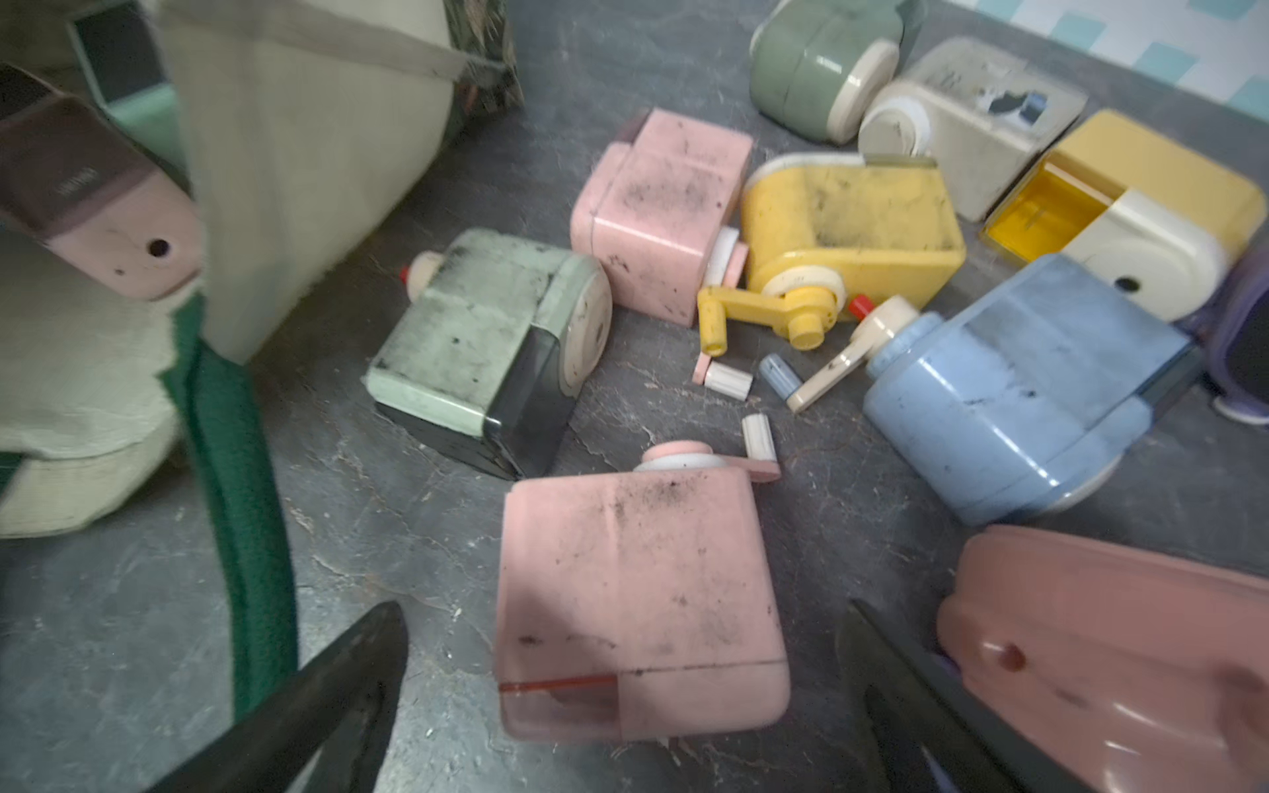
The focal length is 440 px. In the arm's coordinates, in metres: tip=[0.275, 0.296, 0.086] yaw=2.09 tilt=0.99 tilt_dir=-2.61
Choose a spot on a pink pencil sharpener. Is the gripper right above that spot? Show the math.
Pink pencil sharpener: pixel (641, 642)
Going straight down, the gripper lands at: (630, 645)
Gap right in the picture: about 0.003 m
Gap up in the picture: about 0.001 m
Picture right, in the arm's axes = (cos(yaw), sin(yaw)) = (cos(2.09), sin(2.09)) = (-0.496, 0.868)
Picture up, in the arm's axes = (-sin(yaw), cos(yaw)) = (-0.868, -0.496)
Move = gap right * picture right + gap up * picture up = 0.003 * (-0.496, 0.868) + 0.001 * (-0.868, -0.496) = (-0.002, 0.002) m
New position = tip + move = (0.275, 0.296) + (-0.002, 0.002) = (0.273, 0.298) m
Length of the move = sqrt((-0.002)^2 + 0.002^2) = 0.003 m
Lined up (within 0.02 m)? 0.003 < 0.02, so yes
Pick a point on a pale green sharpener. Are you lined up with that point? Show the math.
Pale green sharpener: pixel (486, 359)
Going straight down, the gripper lands at: (630, 645)
Gap right in the picture: about -0.048 m
Gap up in the picture: about 0.078 m
Picture right, in the arm's axes = (cos(yaw), sin(yaw)) = (cos(2.09), sin(2.09)) = (-0.496, 0.868)
Picture up, in the arm's axes = (-sin(yaw), cos(yaw)) = (-0.868, -0.496)
Move = gap right * picture right + gap up * picture up = -0.048 * (-0.496, 0.868) + 0.078 * (-0.868, -0.496) = (-0.044, -0.080) m
New position = tip + move = (0.275, 0.296) + (-0.044, -0.080) = (0.231, 0.216) m
Length of the move = sqrt((-0.044)^2 + (-0.080)^2) = 0.091 m
Lined up (within 0.02 m)? 0.091 >= 0.02, so no
